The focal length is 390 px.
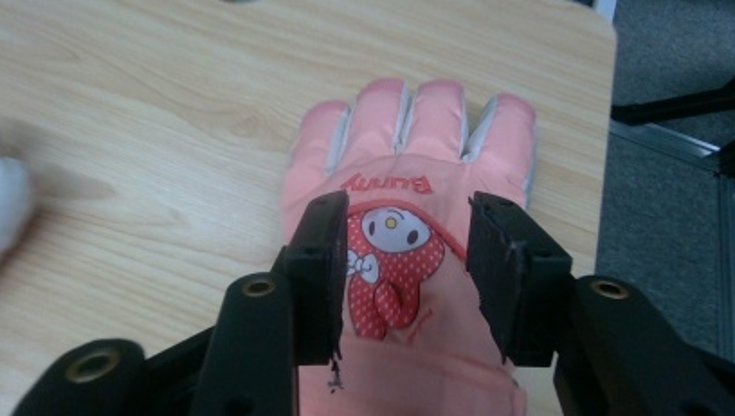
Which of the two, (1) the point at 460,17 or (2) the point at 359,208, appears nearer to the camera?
(2) the point at 359,208

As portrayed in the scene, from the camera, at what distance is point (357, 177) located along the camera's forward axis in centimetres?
14.7

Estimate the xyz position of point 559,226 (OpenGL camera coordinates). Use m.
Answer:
(0.096, -0.009, -0.195)

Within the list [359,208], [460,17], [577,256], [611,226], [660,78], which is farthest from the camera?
[660,78]

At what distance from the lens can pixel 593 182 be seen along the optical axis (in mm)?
209

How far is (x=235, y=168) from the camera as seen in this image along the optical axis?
194 millimetres

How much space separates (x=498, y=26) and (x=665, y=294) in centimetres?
84.7

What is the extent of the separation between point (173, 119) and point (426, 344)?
0.171m

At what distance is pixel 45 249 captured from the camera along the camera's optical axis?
16.9 centimetres

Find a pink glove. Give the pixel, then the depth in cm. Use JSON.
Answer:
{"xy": [413, 180], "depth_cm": 14.3}

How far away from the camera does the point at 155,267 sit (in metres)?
0.169

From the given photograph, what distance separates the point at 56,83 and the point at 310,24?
14.4 centimetres

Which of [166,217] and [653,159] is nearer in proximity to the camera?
[166,217]

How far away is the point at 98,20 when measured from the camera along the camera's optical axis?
0.755ft

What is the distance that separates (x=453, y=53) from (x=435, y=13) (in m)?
0.037

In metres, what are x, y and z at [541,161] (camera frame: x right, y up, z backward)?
(0.095, 0.026, -0.212)

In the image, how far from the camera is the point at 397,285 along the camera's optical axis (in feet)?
0.420

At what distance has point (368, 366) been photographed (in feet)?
0.374
